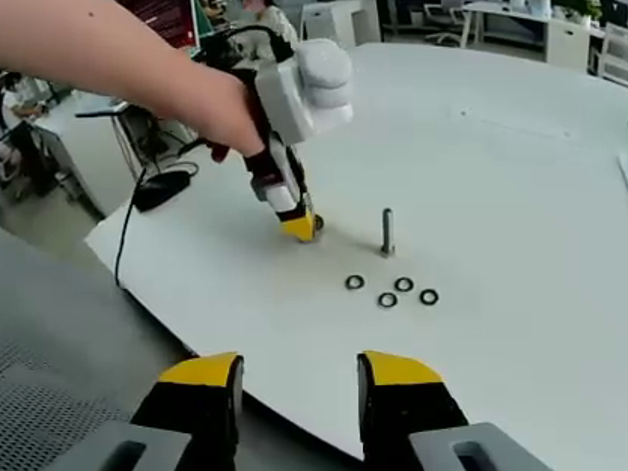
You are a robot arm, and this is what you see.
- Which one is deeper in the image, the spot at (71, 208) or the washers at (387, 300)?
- The spot at (71, 208).
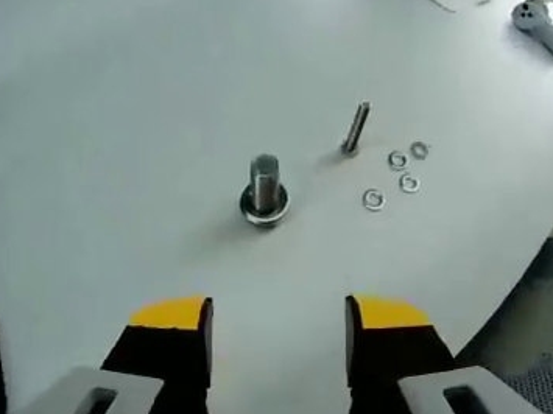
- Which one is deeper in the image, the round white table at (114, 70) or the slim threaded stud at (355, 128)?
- The round white table.
